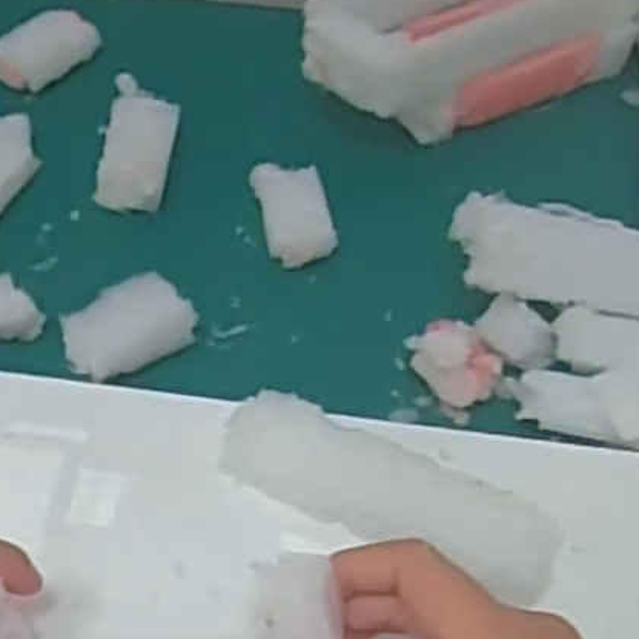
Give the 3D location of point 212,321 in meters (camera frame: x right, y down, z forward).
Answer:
(-0.046, 0.001, 0.482)

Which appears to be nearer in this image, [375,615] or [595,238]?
[375,615]

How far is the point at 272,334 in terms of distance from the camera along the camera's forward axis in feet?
1.58

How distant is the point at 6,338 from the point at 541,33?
0.30m

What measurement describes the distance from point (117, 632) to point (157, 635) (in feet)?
0.05

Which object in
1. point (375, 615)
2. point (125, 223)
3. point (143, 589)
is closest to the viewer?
point (375, 615)

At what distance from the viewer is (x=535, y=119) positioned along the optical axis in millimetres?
582

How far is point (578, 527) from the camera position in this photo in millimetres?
417

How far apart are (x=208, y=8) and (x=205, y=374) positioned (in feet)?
0.87

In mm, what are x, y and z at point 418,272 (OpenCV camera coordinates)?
(44, -21, 504)

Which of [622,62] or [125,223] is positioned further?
[622,62]

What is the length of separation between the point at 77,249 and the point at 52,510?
136 mm

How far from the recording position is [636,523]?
0.42m

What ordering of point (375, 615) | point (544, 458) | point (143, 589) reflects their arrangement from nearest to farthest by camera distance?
1. point (375, 615)
2. point (143, 589)
3. point (544, 458)

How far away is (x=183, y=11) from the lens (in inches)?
25.15

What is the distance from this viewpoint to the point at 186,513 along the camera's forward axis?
41.4 centimetres

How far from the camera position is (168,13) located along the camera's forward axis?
0.64 m

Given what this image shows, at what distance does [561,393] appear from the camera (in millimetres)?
443

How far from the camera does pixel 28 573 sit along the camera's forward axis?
34.5 centimetres

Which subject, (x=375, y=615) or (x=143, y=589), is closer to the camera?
(x=375, y=615)

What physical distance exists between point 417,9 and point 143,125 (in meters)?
0.15

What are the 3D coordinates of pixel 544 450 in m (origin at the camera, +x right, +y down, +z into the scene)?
(0.087, 0.051, 0.434)

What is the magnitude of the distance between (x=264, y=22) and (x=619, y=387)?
31.3cm
